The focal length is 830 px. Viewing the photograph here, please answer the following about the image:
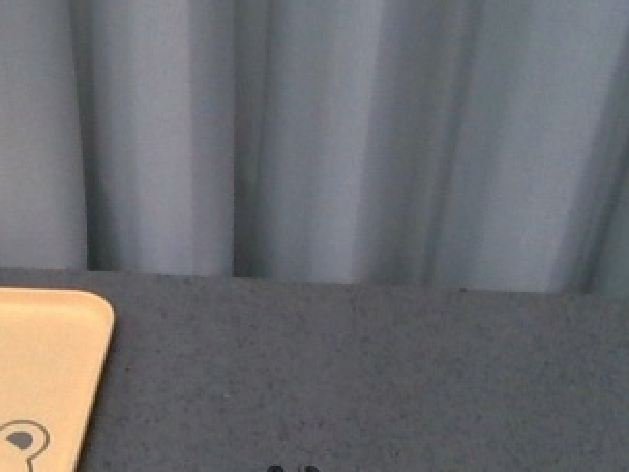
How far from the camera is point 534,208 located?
613 mm

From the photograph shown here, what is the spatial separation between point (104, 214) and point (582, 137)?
33.9cm

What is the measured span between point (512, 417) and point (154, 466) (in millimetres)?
214

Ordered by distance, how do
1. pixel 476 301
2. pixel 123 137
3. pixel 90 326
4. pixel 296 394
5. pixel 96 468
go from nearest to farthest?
pixel 96 468, pixel 296 394, pixel 90 326, pixel 123 137, pixel 476 301

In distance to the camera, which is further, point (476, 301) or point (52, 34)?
point (476, 301)

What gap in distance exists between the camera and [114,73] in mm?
554

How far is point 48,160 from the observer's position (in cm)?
56.3

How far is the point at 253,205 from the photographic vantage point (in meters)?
0.630

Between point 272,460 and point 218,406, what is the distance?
0.181 feet

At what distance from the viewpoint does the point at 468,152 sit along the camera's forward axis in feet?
2.037

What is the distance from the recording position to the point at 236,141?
59.7cm

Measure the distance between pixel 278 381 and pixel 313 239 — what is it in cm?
14.9

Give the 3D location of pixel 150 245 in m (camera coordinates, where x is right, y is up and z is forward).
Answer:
(-0.124, -0.007, 0.613)

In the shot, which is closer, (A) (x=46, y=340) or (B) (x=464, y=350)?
(A) (x=46, y=340)

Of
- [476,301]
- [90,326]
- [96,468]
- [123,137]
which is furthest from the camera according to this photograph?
[476,301]

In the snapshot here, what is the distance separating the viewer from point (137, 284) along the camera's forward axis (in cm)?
60.1

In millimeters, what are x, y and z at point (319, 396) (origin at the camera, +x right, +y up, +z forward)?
(2, -98, 500)

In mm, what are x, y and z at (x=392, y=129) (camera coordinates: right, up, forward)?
(51, 72, 587)

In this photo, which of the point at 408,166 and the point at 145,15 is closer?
the point at 145,15

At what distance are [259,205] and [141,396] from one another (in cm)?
19.8

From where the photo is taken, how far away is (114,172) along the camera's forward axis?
1.944 ft

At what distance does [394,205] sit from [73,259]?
0.800 ft

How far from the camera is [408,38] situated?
561mm
